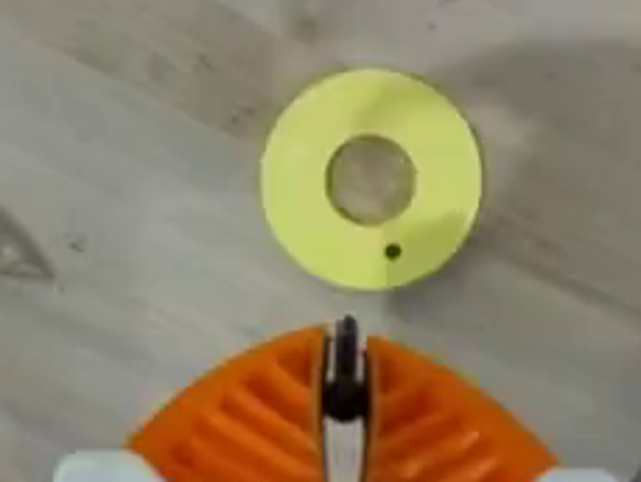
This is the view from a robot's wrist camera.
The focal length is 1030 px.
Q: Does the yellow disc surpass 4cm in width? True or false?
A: True
